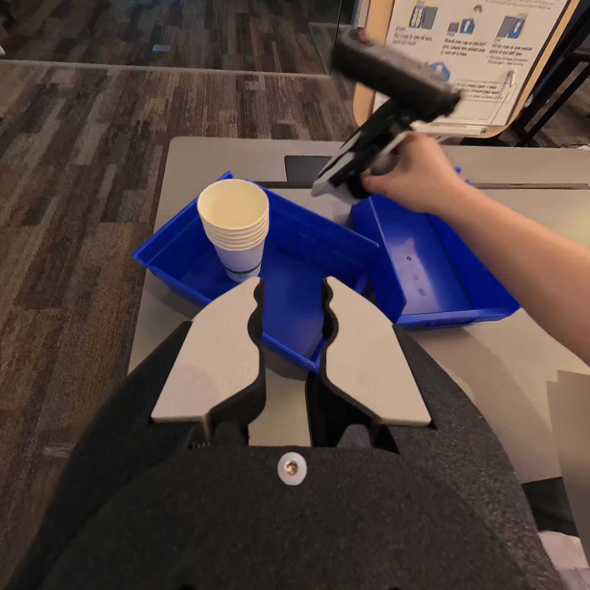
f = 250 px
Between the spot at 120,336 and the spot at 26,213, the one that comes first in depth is the spot at 120,336.
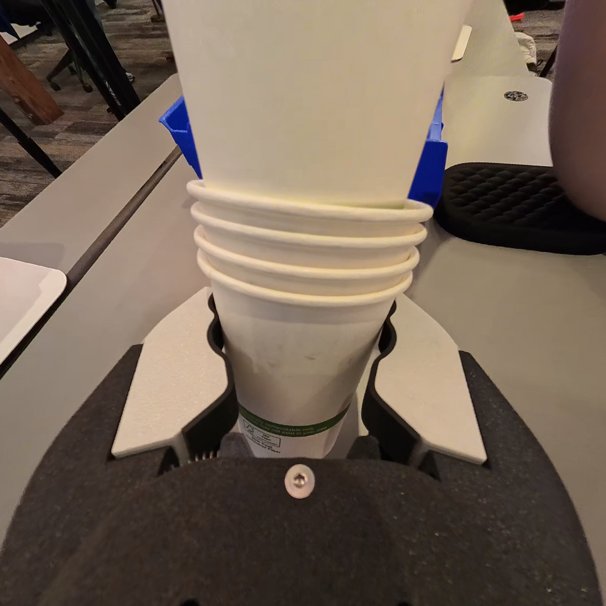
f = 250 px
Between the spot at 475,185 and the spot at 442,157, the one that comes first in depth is the spot at 442,157.
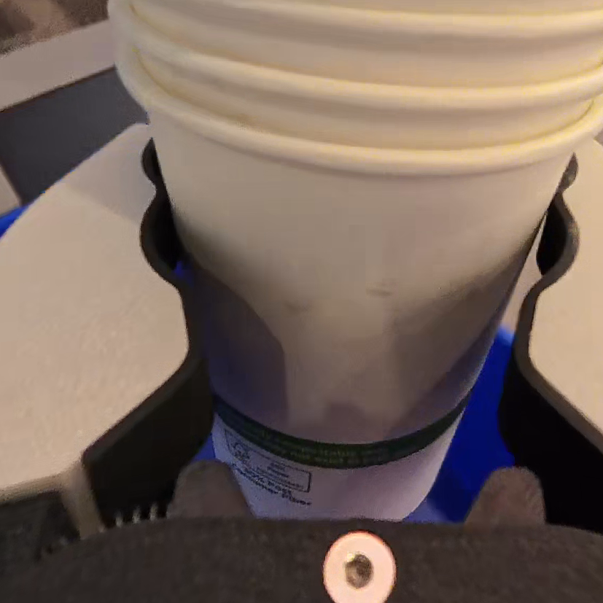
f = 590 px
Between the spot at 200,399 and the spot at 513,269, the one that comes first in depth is the spot at 200,399.
